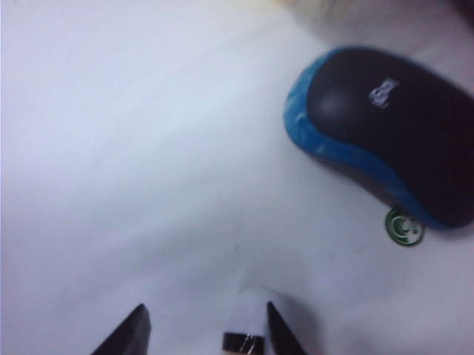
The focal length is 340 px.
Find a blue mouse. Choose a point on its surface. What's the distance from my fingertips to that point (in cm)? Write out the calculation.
Where the fingertips would meet: pixel (209, 307), depth ≈ 9.6 cm
Blue mouse: pixel (366, 109), depth ≈ 12.6 cm
Ahead = object depth - fingertip depth = 12.6 - 9.6 = 3.0 cm
Right of the fingertips ≈ 5.6 cm
Down from the fingertips ≈ -6.2 cm
Distance = √(ahead² + right² + down²) = √(3.0² + 5.6² + (-6.2)²) = 8.9 cm
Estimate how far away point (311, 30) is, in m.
0.172
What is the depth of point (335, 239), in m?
0.150
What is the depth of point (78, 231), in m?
0.151
